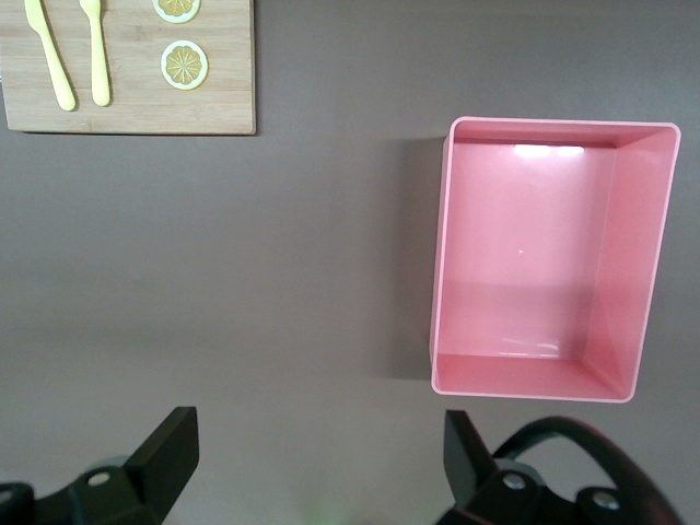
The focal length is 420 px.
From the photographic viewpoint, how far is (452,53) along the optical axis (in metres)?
0.528

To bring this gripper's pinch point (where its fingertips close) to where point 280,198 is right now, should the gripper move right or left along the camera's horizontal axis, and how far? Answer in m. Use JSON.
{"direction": "left", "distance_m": 0.087}

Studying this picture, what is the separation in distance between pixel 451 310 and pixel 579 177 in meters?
0.242

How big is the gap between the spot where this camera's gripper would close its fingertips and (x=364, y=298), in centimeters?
43.2

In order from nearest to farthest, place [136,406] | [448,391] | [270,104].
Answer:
[448,391], [270,104], [136,406]

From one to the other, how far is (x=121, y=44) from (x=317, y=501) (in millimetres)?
708

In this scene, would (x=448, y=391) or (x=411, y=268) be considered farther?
(x=411, y=268)

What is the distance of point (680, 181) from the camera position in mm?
544

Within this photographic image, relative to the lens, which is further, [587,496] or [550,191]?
[550,191]

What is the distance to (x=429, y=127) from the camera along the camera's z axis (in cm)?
54.7

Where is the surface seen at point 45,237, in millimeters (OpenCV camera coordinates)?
(-440, -38, 600)

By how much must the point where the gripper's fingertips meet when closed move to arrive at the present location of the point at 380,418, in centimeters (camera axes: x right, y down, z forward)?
(5.1, 17.0, 46.5)

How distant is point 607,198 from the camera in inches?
21.79

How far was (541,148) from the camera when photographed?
0.545m

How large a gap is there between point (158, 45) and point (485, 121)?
1.363ft

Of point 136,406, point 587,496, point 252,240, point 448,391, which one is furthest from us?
point 136,406

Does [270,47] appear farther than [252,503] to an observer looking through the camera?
No

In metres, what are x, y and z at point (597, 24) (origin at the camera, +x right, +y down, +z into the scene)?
(0.301, -0.294, 0.514)

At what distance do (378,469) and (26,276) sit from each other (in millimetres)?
597

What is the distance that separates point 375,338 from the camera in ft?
1.986

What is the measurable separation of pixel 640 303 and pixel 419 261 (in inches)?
10.47

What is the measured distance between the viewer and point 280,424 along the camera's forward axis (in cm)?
63.9

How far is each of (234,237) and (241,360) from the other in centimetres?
18.1

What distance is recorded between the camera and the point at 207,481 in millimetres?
664

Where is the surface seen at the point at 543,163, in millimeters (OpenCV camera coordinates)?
(248, -131, 549)

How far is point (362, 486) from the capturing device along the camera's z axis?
65.3cm

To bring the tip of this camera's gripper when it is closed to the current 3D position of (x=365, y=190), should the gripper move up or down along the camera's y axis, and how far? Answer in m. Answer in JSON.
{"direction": "up", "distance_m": 0.158}
